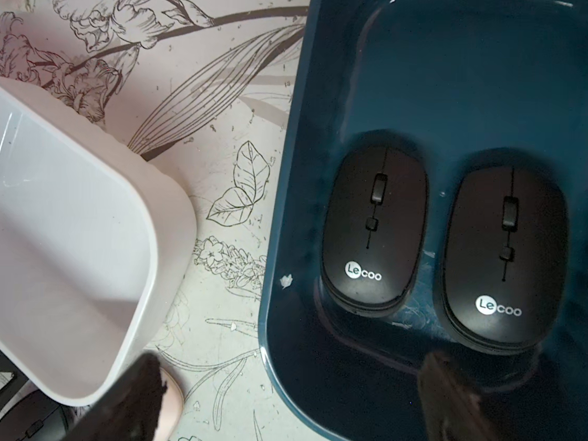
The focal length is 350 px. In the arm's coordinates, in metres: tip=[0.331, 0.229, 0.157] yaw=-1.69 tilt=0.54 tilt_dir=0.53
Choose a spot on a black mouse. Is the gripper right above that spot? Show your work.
Black mouse: at (374, 223)
Going straight down, the gripper lands at: (361, 260)
Error right in the image ≈ 0.008 m
Error up in the image ≈ 0.020 m
Image right, in the arm's axes = (cos(yaw), sin(yaw)) = (cos(-1.69), sin(-1.69)) = (-0.119, -0.993)
Image up, in the arm's axes = (-sin(yaw), cos(yaw)) = (0.993, -0.119)
Move = error right * image right + error up * image up = 0.008 * (-0.119, -0.993) + 0.020 * (0.993, -0.119) = (0.019, -0.010) m
Target = tip + move = (0.331, 0.229) + (0.019, -0.010) = (0.350, 0.219) m
Length of the move = sqrt(0.019^2 + (-0.010)^2) = 0.021 m
Lined up (within 0.02 m)? 0.021 >= 0.02, so no
